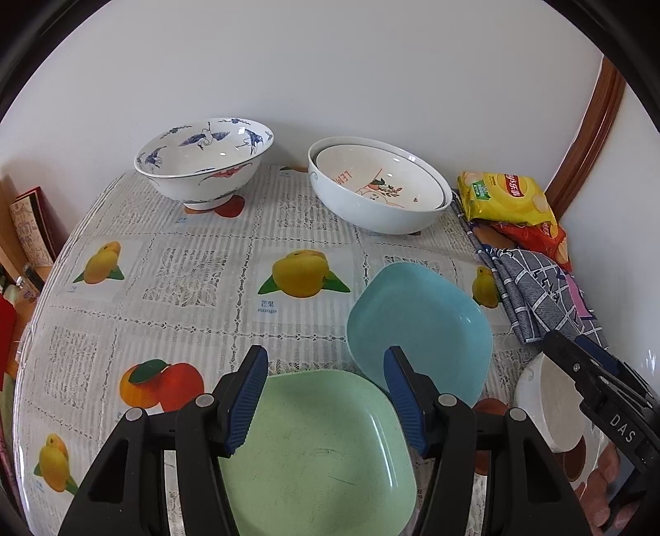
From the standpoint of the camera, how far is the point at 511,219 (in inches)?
13.03

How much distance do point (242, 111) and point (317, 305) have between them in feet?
1.067

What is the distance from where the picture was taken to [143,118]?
0.274 meters

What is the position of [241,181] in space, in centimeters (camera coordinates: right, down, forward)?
(-9.7, -12.3, 26.5)

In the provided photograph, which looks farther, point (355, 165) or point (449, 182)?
point (449, 182)

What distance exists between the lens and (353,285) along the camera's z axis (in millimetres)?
259

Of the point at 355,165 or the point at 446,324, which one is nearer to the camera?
the point at 446,324

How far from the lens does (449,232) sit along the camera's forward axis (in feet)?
1.171

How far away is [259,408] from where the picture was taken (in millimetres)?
166

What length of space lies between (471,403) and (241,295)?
9.00 inches

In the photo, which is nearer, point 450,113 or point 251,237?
point 251,237

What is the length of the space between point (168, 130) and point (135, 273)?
217 mm

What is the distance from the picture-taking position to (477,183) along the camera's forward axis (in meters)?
0.348

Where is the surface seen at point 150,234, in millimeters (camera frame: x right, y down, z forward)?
(-215, -65, 254)

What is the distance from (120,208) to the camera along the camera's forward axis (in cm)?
27.1

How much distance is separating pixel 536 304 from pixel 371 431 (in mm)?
253

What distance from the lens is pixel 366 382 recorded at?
16.4 cm

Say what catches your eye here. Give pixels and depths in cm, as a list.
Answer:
- blue-patterned bowl (204, 161): 31.7 cm
- green square plate (317, 454): 15.7 cm
